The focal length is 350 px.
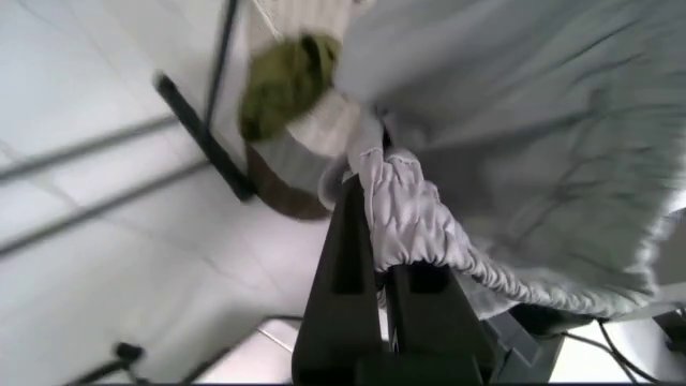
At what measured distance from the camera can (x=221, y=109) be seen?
0.960 meters

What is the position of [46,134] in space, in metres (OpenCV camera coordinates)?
(-0.629, -0.129, 0.750)

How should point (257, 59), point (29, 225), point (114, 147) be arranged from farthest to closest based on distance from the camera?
point (114, 147) → point (29, 225) → point (257, 59)

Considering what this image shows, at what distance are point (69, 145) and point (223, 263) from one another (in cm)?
42.2

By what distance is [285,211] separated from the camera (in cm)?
89.6

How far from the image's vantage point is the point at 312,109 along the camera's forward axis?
54.8 cm

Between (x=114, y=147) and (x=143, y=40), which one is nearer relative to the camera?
(x=114, y=147)

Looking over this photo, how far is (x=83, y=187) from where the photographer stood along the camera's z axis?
737mm

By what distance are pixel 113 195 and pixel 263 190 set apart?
12.66 inches

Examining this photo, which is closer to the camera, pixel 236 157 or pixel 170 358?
pixel 170 358

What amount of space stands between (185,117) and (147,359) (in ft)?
1.833

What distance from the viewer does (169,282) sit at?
0.731 metres

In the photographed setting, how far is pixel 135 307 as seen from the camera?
0.686 metres

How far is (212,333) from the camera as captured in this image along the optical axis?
28.55 inches

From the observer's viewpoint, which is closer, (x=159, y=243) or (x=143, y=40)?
(x=159, y=243)

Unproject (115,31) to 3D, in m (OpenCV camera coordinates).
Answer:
(-0.599, -0.440, 0.935)

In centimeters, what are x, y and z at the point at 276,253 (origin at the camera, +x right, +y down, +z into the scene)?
(-15.1, 14.7, 86.2)

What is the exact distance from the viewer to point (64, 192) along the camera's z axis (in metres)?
0.718

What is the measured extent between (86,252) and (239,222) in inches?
12.27

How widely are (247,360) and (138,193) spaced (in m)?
0.483

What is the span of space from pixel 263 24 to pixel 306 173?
0.288 m

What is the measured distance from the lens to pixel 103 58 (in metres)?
0.886

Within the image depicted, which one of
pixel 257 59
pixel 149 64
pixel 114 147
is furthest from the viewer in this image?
pixel 149 64
